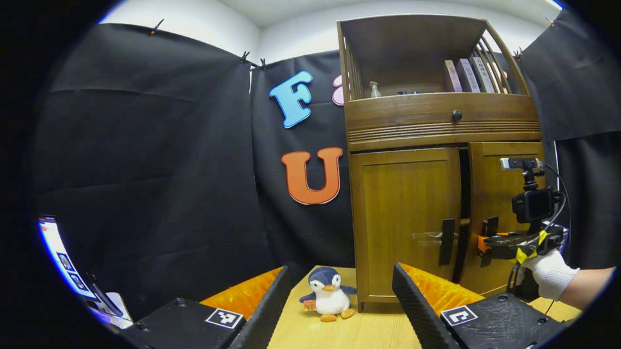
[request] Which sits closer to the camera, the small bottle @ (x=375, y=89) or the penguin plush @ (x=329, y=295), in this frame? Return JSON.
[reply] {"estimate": "penguin plush"}
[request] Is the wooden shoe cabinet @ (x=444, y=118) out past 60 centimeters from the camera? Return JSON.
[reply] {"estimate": false}
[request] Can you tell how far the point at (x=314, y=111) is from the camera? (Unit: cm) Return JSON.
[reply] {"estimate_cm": 99.0}
